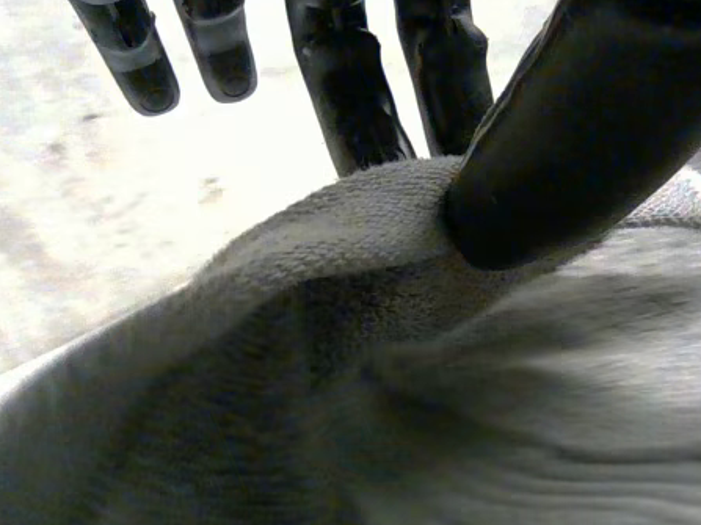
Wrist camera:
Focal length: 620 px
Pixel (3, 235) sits 54 centimeters from the camera.
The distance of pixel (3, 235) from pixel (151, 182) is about 13 centimeters.
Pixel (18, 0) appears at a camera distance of 52 centimeters.
